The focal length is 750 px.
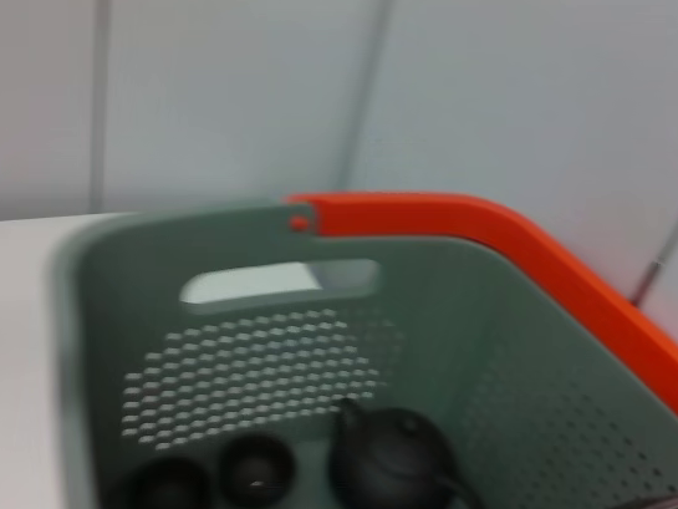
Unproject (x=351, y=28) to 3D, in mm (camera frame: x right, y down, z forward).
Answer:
(11, -191, 644)

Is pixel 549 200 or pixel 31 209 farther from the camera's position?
pixel 31 209

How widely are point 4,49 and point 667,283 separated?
475 millimetres

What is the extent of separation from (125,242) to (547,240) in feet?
0.727

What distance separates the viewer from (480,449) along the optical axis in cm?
47.4

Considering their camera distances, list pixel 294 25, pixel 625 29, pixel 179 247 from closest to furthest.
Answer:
pixel 179 247, pixel 625 29, pixel 294 25

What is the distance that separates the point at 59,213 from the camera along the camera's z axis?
0.661m

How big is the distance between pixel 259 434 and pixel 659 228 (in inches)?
10.26

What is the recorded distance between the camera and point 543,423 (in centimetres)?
42.2

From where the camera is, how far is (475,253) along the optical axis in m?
0.430

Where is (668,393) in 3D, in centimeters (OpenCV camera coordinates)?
(15.3, 6.5, 34.8)

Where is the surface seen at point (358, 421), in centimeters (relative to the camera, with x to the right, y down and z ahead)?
(1.2, 10.3, 46.2)

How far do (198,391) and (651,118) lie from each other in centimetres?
28.9

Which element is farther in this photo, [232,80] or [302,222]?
[232,80]

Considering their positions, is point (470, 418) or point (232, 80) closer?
point (470, 418)

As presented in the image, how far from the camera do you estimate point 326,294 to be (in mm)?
420

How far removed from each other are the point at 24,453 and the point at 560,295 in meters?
0.323

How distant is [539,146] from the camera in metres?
0.494

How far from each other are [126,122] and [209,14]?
11.3 cm

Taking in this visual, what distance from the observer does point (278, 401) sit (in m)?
0.451

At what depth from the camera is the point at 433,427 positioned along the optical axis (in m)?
0.468

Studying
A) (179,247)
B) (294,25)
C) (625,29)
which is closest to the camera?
(179,247)

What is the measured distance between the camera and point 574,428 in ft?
1.313
